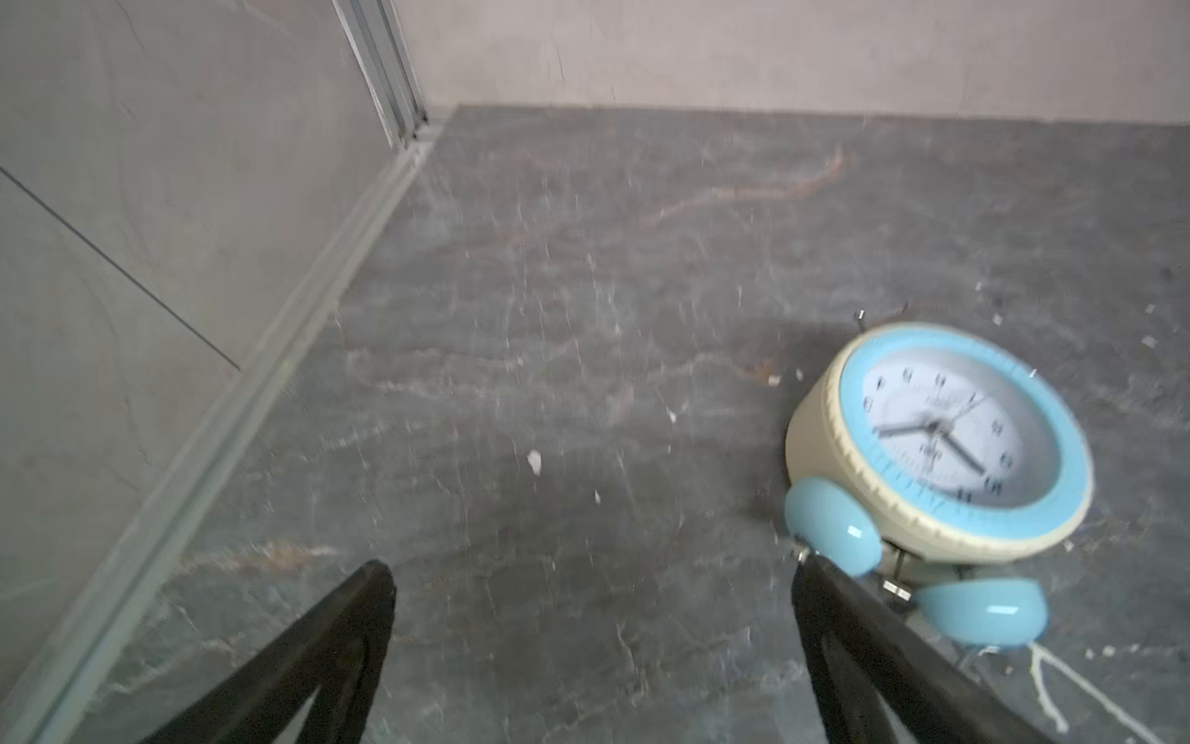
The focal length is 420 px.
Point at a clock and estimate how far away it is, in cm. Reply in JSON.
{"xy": [931, 425], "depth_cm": 15.3}
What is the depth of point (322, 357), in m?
0.239
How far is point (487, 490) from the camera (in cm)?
19.3
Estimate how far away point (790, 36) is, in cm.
34.8
